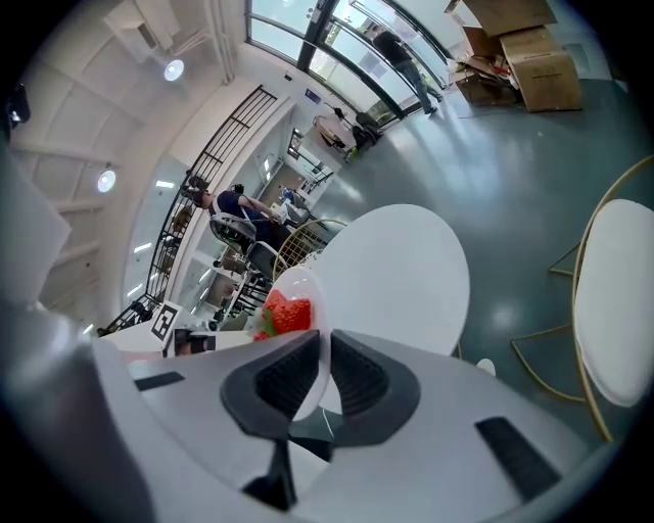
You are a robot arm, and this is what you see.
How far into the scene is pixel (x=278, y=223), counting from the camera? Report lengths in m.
1.42

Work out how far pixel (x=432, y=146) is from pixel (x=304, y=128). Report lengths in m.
4.72

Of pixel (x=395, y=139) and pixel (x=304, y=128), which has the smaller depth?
pixel (x=395, y=139)

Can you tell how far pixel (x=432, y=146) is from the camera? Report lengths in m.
1.39

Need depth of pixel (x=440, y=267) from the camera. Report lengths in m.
0.21

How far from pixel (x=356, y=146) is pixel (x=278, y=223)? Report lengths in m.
3.37

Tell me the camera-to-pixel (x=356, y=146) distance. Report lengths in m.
3.37

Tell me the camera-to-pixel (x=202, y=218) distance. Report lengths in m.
3.54

